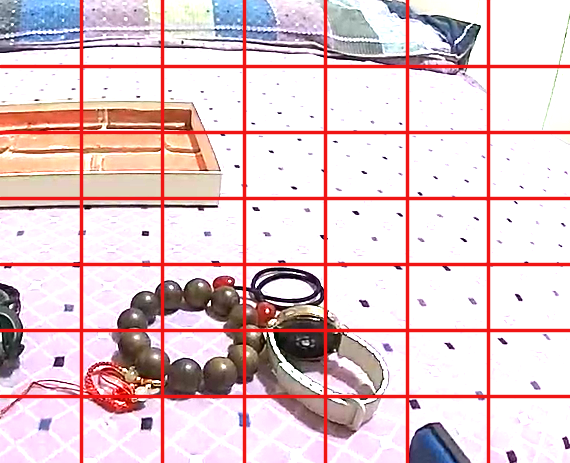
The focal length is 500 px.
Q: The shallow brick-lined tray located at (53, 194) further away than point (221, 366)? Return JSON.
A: {"answer": true}
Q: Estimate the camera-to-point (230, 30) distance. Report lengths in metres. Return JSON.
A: {"answer_m": 1.233}
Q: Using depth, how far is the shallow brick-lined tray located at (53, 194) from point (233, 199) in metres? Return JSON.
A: {"answer_m": 0.176}
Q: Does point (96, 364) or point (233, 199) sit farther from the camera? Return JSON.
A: {"answer": "point (233, 199)"}
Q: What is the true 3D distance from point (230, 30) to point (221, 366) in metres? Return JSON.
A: {"answer_m": 1.132}
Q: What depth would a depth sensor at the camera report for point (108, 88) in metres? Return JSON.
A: {"answer_m": 0.779}
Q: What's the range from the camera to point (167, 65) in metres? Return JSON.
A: {"answer_m": 1.008}
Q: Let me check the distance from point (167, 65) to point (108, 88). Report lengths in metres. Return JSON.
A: {"answer_m": 0.259}
